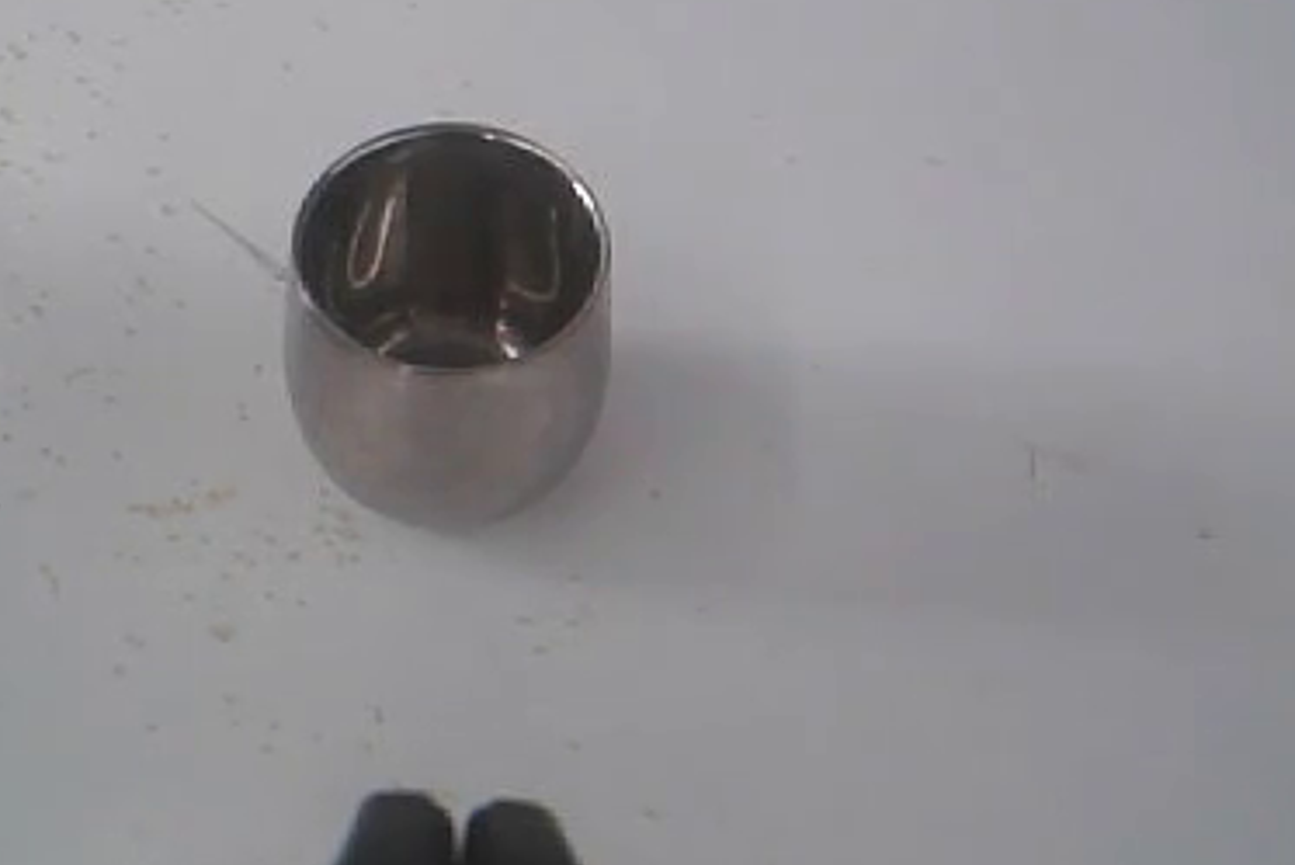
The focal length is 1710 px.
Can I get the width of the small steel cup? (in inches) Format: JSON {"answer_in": 2.6}
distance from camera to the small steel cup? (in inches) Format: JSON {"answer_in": 15.8}
